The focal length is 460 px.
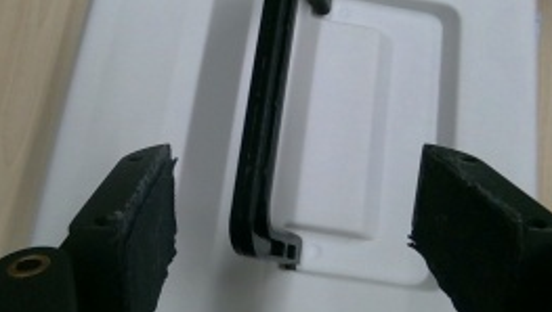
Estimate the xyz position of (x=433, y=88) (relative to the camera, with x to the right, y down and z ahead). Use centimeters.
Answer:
(6.1, -2.6, 18.0)

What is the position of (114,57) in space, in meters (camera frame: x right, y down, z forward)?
(-0.059, -0.036, 0.163)

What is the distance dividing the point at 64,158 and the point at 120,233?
3.84 inches

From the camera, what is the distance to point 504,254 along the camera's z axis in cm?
7.6

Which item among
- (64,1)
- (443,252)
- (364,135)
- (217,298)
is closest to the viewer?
(443,252)

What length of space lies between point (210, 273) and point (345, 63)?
3.61 inches

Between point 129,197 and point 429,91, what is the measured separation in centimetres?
13.7

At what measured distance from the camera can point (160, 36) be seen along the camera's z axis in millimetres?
167

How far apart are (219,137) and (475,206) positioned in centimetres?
9.6

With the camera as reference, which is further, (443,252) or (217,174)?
(217,174)

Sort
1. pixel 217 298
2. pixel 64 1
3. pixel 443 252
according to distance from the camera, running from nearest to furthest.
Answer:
pixel 443 252 → pixel 217 298 → pixel 64 1

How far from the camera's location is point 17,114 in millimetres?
299

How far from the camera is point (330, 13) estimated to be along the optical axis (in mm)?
182

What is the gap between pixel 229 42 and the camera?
0.558 ft

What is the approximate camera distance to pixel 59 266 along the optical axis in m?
0.065

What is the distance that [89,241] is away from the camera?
0.069 metres

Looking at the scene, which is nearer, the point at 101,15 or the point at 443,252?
the point at 443,252

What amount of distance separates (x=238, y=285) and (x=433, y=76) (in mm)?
110

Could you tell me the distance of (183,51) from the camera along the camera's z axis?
6.56 inches

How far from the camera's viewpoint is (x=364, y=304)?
0.154 metres

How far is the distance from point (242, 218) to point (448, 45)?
12.0 cm

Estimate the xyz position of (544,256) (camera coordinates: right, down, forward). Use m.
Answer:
(0.042, 0.016, 0.073)

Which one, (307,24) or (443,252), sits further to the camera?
(307,24)
